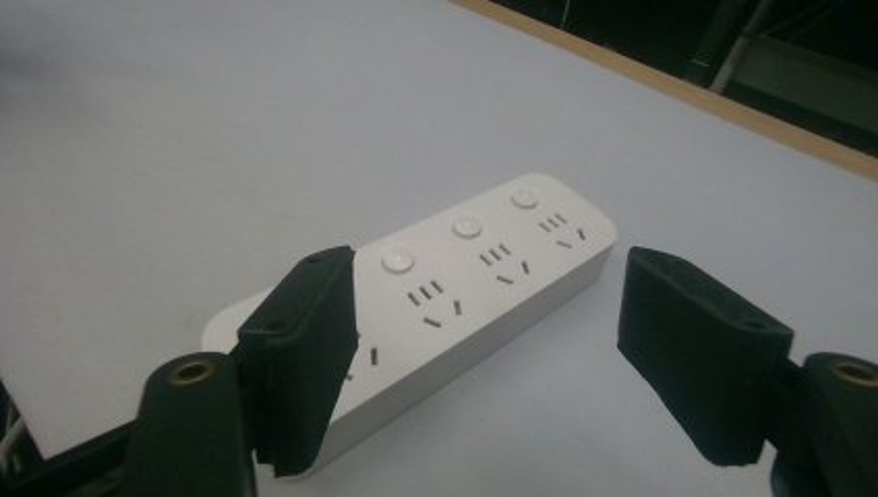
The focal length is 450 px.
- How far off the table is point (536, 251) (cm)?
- 3.3 centimeters
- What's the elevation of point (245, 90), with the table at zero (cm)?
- 0.0 centimeters
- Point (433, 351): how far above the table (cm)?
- 3.3 centimeters
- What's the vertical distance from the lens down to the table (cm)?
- 18.8 centimeters
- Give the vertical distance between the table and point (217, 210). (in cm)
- 0.0 centimeters
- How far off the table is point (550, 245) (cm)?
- 3.3 centimeters
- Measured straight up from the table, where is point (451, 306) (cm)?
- 3.3 centimeters
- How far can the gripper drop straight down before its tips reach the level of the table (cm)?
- 10.1 centimeters
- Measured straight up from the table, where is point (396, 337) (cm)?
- 3.2 centimeters
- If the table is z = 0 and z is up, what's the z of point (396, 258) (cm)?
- 3.3 centimeters
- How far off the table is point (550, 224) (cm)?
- 3.3 centimeters
